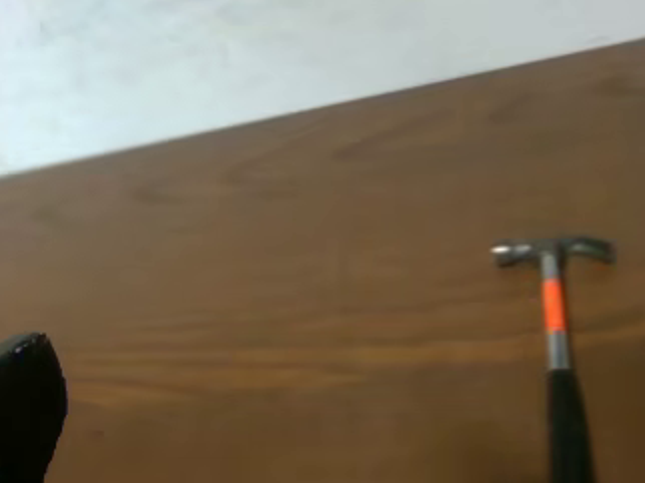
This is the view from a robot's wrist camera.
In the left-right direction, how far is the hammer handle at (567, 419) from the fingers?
Right by 90 mm
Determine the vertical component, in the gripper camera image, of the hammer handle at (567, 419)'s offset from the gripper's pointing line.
Down by 150 mm
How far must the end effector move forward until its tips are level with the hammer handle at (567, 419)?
About 133 mm
